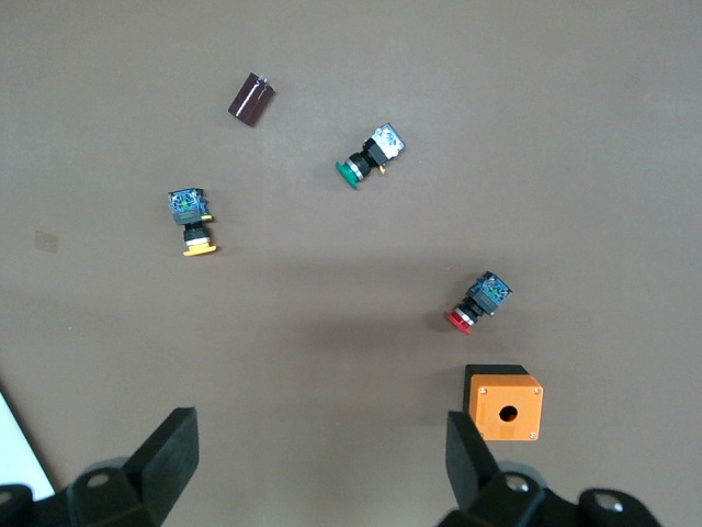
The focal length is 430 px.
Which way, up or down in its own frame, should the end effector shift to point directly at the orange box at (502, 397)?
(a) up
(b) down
b
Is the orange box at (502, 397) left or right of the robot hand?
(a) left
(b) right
b
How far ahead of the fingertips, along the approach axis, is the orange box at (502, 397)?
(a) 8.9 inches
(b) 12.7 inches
b
